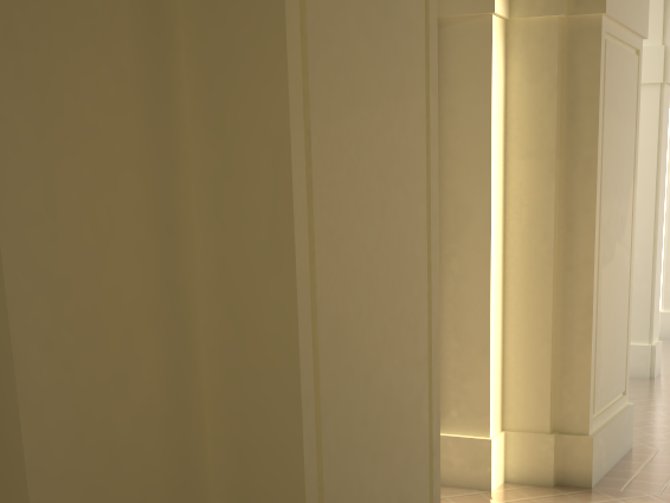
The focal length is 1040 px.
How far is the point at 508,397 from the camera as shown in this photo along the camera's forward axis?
27.2 feet

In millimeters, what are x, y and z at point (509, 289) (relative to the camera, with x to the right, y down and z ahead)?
(1377, 286, 8233)

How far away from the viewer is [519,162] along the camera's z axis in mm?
8156

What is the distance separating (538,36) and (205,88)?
4.46 metres

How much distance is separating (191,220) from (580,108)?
4583 mm

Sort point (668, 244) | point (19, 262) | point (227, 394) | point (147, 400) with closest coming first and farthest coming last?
point (19, 262) < point (147, 400) < point (227, 394) < point (668, 244)

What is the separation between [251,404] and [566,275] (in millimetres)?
4505

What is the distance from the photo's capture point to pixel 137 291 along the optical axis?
393cm

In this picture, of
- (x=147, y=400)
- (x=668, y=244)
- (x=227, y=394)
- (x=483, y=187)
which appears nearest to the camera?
(x=147, y=400)

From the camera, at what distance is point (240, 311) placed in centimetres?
416

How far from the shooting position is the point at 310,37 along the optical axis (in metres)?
4.14

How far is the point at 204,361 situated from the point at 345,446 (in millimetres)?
688

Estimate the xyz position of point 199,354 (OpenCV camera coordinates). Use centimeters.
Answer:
(-54, 41, 425)

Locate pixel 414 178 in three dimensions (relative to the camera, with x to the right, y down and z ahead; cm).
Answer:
(38, -33, 499)

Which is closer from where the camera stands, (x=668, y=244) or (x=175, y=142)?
(x=175, y=142)

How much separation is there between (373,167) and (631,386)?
28.6 ft

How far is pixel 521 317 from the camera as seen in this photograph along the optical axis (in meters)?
8.20

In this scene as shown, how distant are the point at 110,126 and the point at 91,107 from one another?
10 centimetres

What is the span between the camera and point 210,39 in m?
4.15

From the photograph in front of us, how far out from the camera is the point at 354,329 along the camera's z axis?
4456 millimetres

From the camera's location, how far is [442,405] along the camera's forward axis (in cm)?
824

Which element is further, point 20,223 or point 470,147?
point 470,147

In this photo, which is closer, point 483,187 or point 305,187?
point 305,187
